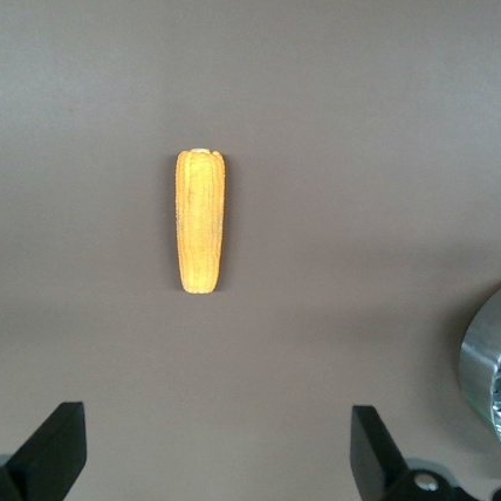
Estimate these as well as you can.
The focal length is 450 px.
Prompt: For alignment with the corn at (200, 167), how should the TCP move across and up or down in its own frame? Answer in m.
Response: The gripper should go 0.039 metres to the left and 0.109 metres up.

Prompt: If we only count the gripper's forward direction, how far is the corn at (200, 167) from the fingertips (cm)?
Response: Roughly 31.1 centimetres.

